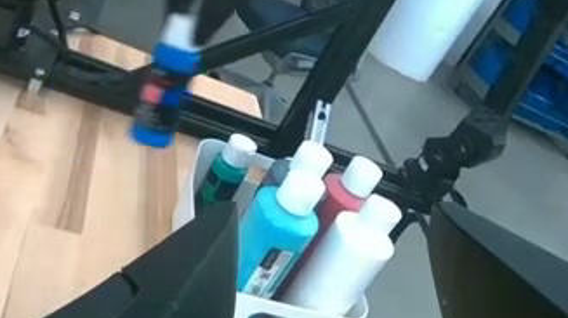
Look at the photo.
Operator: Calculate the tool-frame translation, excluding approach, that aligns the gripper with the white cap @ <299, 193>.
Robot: left: 1 centimeter, then down: 11 centimeters
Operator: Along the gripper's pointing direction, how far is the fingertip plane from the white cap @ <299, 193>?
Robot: 25 centimeters
